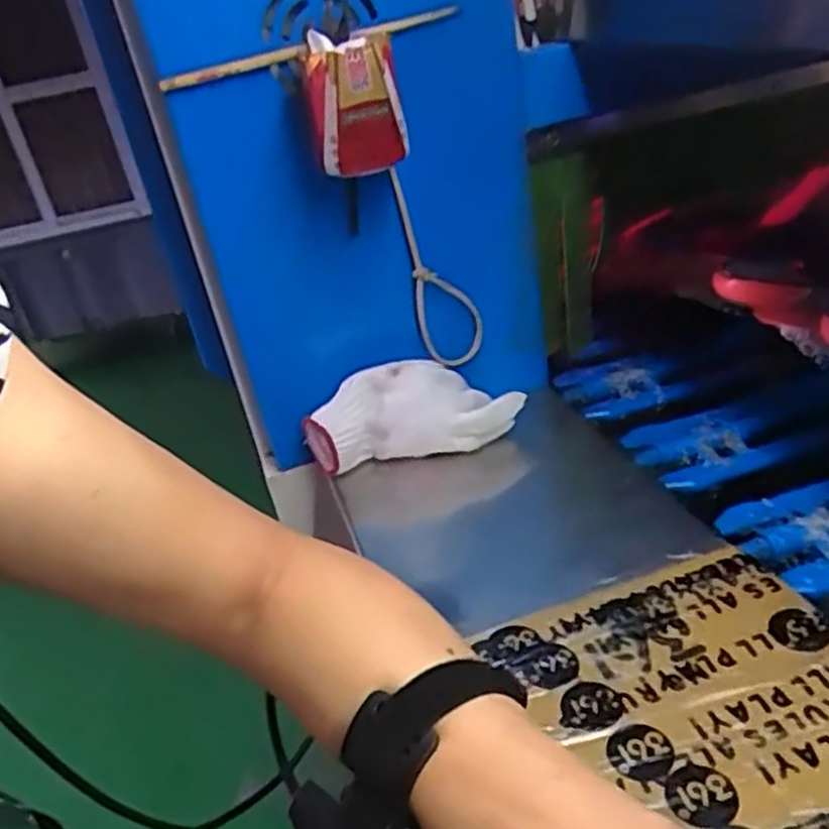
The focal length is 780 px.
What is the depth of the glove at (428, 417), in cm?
69.0
